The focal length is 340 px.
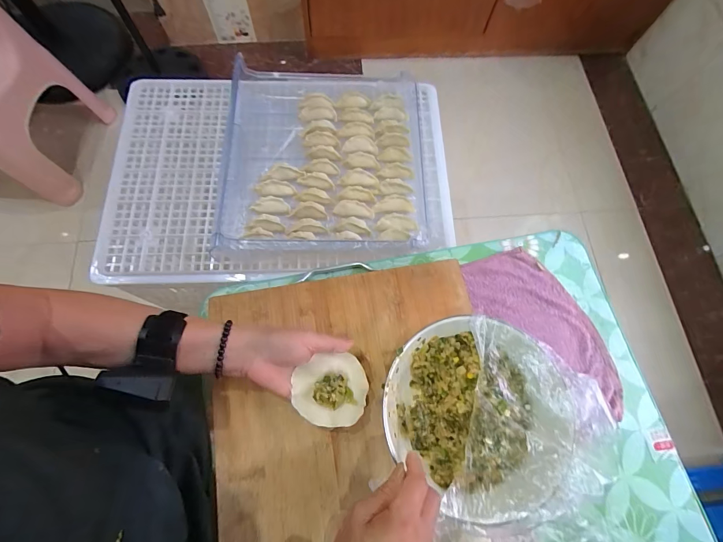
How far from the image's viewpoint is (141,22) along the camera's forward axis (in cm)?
111.2

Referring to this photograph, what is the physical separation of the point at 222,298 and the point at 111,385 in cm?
17.7

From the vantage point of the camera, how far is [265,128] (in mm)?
683

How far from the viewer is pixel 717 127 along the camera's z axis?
1.10 meters

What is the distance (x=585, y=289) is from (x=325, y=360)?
1.367 feet

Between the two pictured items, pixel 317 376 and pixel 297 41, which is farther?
pixel 297 41

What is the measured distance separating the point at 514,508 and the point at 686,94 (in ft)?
4.96

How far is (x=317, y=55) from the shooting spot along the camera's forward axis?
124.6 cm

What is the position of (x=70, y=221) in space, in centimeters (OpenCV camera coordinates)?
(-88.9, -15.1, 103.8)

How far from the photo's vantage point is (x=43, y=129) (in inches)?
42.25

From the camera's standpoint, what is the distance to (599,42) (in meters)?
1.30

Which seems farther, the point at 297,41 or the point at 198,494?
the point at 297,41

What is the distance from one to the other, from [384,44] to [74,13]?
38.77 inches

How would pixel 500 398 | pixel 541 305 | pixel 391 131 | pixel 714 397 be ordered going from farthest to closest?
pixel 714 397 > pixel 391 131 > pixel 541 305 > pixel 500 398

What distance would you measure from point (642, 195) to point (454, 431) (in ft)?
4.14

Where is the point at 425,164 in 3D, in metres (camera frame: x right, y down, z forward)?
(0.133, -0.222, 0.706)

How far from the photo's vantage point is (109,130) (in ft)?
3.55

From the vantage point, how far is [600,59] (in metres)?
1.35

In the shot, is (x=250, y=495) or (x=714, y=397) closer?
(x=250, y=495)

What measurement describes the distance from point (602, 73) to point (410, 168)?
1220 mm

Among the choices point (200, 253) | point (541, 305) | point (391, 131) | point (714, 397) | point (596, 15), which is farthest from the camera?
point (596, 15)

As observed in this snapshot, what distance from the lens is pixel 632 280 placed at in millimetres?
1074

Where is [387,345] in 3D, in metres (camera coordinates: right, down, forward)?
(0.035, 0.101, 0.459)
